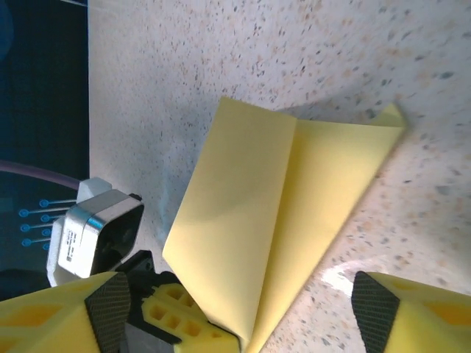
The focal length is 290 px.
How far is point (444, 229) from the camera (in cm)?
10.1
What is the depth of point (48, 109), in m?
0.62
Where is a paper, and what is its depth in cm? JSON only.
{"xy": [278, 182], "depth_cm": 13.2}
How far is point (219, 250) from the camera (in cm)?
14.3
